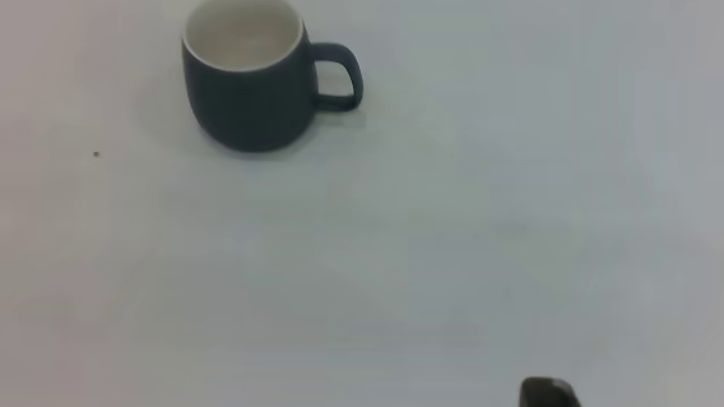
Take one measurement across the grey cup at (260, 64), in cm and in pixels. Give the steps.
Physical size ~ 10.1 cm
Endpoints: (190, 104), (308, 38)
Apparent size = sqrt((308 - 190)**2 + (104 - 38)**2) = 135 px
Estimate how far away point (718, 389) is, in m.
0.50
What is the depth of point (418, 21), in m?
0.67
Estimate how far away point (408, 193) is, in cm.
57.6
